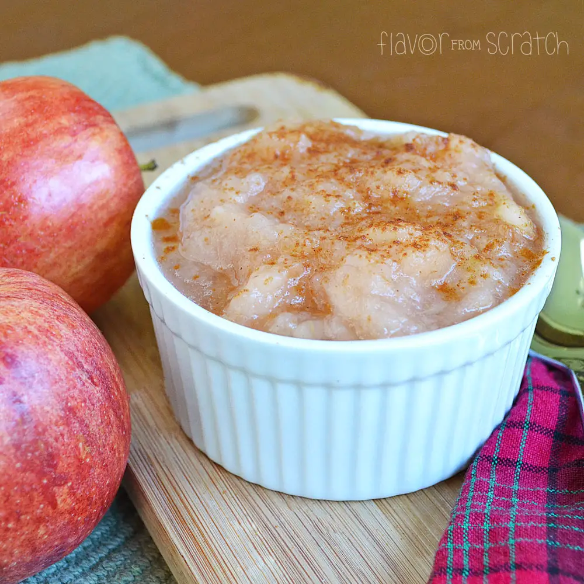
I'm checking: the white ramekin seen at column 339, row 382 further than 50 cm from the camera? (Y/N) N
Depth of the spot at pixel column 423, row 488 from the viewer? 25.2 cm
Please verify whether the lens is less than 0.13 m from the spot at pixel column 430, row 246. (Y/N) N
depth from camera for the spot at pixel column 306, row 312 23.4 cm
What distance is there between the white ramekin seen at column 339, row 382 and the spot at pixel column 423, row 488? 4.2 cm
